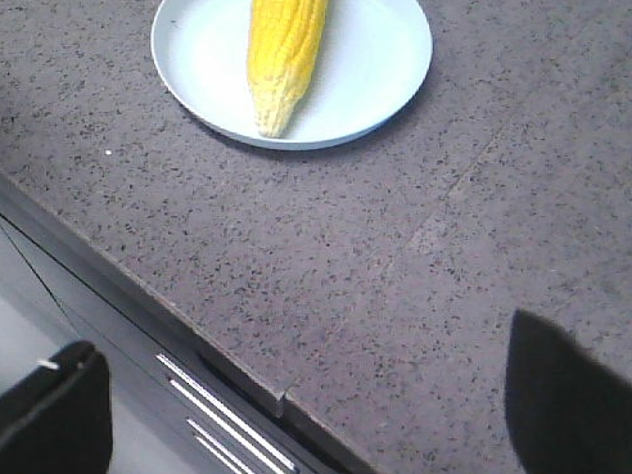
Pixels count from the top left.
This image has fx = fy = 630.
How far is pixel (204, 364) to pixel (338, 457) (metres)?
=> Approximately 0.094 m
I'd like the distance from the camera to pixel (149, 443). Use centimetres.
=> Approximately 102.8 cm
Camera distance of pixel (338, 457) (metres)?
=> Approximately 0.328 m
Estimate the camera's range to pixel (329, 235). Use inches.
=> Approximately 14.2 in
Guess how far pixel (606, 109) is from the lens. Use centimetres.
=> Approximately 42.1 cm
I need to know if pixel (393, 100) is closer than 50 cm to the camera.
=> Yep
